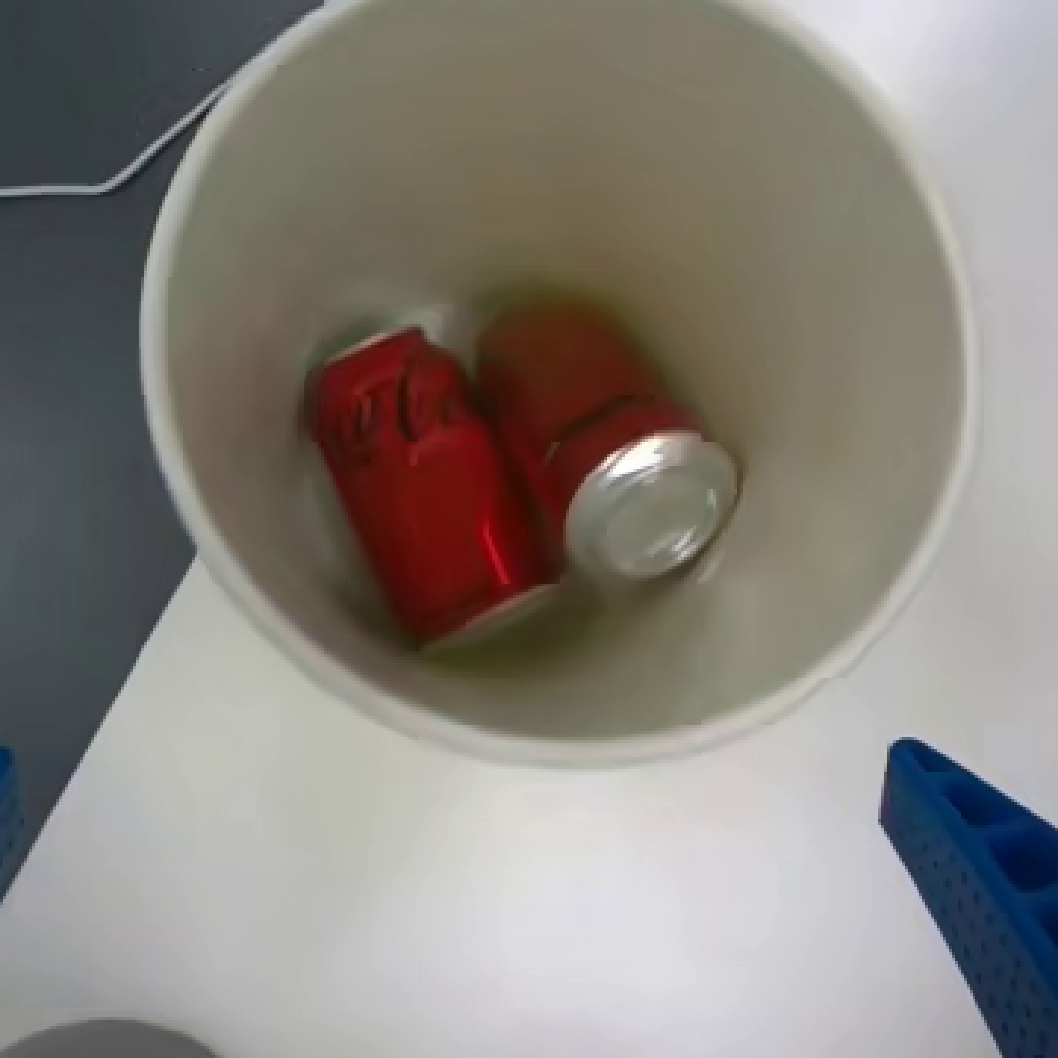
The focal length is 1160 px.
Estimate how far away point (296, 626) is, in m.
0.27
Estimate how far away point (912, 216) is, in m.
0.29
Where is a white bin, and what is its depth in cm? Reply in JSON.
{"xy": [582, 151], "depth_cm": 36.7}
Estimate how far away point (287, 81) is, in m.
0.29
